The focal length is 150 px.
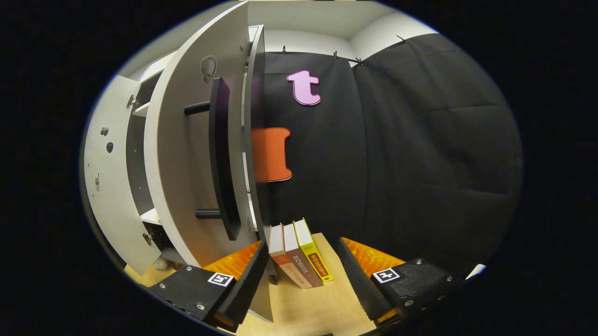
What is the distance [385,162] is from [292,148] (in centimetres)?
52.8

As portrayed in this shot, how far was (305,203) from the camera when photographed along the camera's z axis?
2.345 ft

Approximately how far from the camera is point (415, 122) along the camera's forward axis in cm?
54.1

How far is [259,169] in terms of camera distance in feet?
1.191

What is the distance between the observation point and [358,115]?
0.803 meters

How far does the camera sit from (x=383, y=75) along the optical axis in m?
0.641

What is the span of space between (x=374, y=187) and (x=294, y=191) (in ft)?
1.602

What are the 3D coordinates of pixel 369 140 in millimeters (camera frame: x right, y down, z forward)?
(423, -214, 818)

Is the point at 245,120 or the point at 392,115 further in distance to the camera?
the point at 392,115

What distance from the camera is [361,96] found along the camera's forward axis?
0.834 metres

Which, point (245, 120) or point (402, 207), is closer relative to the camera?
point (245, 120)

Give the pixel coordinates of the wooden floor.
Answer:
[323,308]

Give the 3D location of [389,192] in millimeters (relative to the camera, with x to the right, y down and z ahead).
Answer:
(500, 128, 716)

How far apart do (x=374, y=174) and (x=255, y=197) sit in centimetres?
74.9

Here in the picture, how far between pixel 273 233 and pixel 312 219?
38.3 cm

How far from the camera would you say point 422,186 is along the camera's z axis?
528 millimetres

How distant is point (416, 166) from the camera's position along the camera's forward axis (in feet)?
1.857
